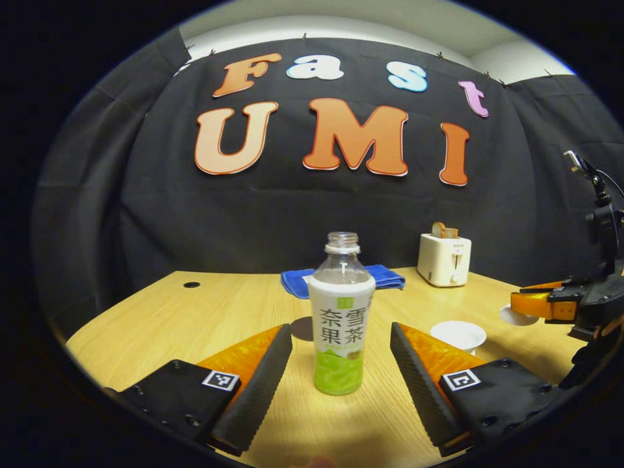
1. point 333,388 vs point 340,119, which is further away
point 340,119
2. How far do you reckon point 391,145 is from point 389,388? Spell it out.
seventy-one centimetres
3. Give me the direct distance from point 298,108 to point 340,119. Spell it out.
fifteen centimetres
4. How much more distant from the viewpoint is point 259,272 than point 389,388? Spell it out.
fifty centimetres
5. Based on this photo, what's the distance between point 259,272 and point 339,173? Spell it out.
forty-five centimetres
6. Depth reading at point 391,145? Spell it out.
fifty-nine centimetres
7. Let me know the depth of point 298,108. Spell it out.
fifty-eight centimetres
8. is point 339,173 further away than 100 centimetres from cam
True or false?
false
